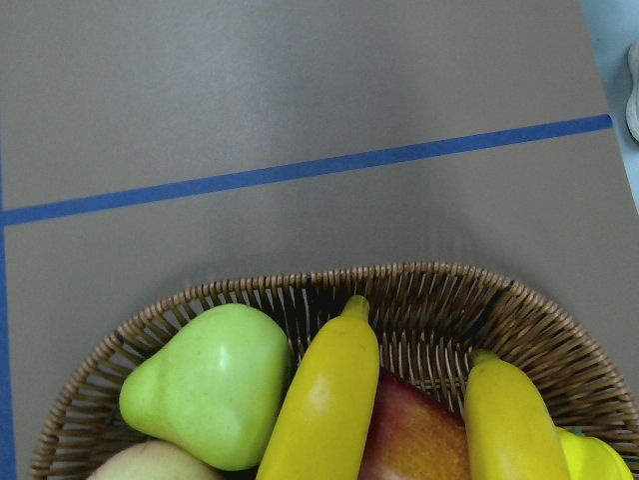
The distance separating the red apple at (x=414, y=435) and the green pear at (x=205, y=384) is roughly 9.4 cm.
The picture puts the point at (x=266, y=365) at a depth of 20.6 cm.
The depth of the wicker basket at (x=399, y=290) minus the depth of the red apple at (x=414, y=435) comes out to 4.9 cm.
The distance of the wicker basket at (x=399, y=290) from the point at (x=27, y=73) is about 27.8 cm.
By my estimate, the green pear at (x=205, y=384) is 20.1 cm from the camera.
